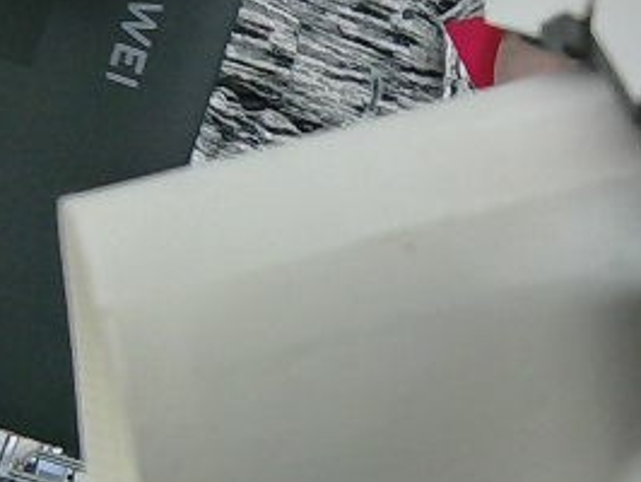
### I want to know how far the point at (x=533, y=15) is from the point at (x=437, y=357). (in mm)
39 mm.

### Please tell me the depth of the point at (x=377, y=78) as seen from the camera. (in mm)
1314 mm.

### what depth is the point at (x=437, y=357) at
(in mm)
95 mm.

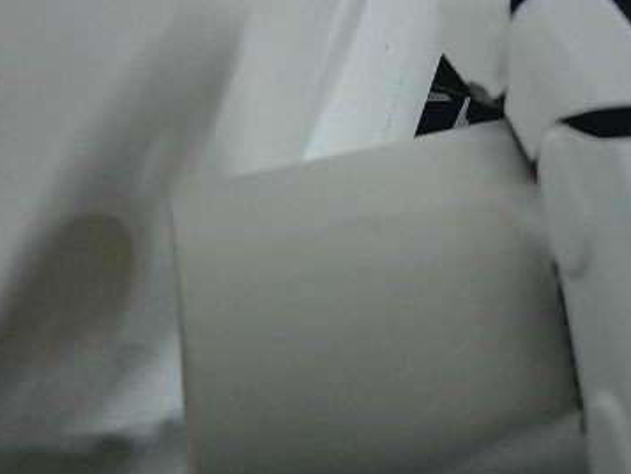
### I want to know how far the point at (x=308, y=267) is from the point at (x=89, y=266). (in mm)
40 mm.

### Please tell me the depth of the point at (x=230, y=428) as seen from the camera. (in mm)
106 mm.

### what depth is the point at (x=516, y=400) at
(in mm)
103 mm.

